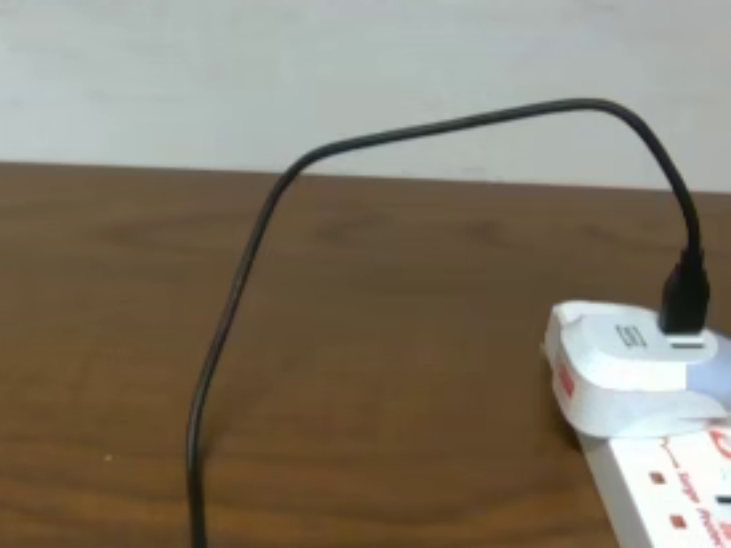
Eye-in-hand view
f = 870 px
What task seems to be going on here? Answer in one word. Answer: Plugging
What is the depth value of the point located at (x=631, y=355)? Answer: 13.2 inches
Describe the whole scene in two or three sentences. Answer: A black cable arches over a brown wood-grain surface, with a pale wall behind it. Its connector is at the top of a white device on the right, which sits on a white power strip with red printing.
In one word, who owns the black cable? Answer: Unknown
